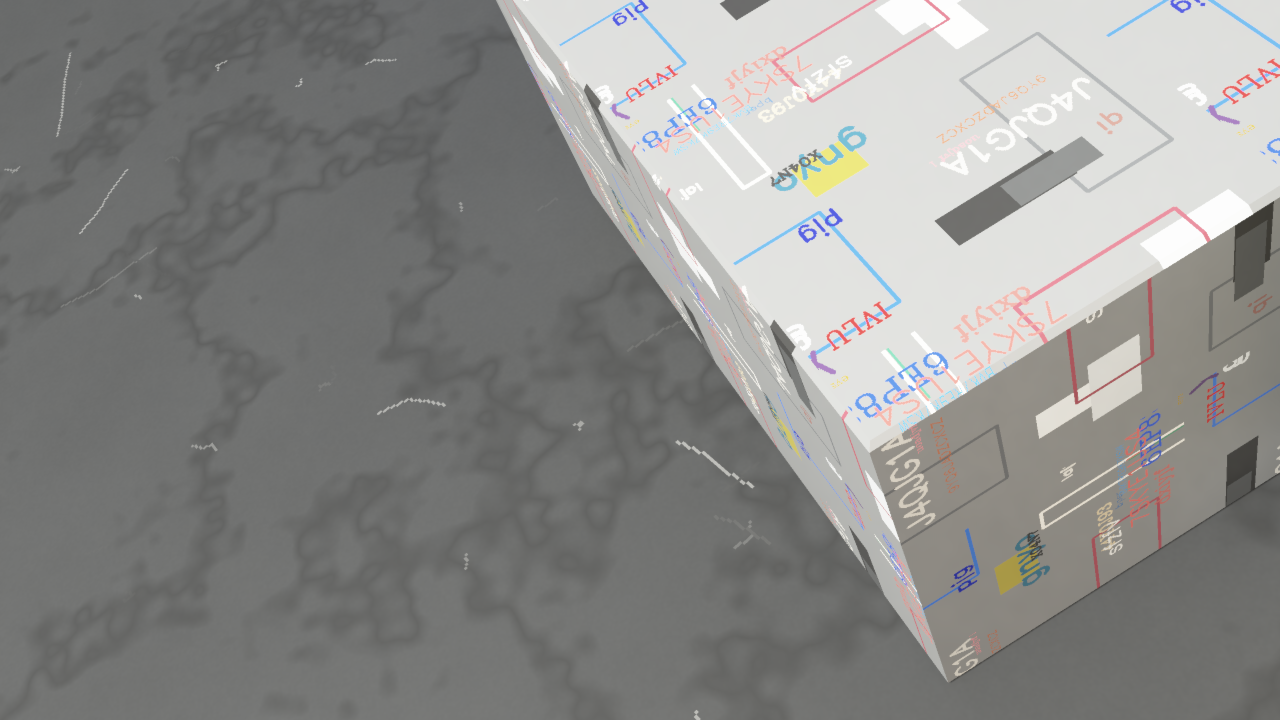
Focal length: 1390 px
Between pixel (123,131) and pixel (724,241), the lens is nearest to pixel (724,241).
From the viewpoint of this photo, pixel (953,499) is 17 cm away.
The range from the camera to pixel (953,588) is 18 cm.
The distance separating pixel (953,499) and pixel (123,131) is roughly 26 cm.
Looking through the camera, pixel (587,155) is about 25 cm away.
The 3D distance between pixel (939,516) and pixel (587,155) comes to 11 cm.
Pixel (1253,41) has a depth from the camera of 17 cm.
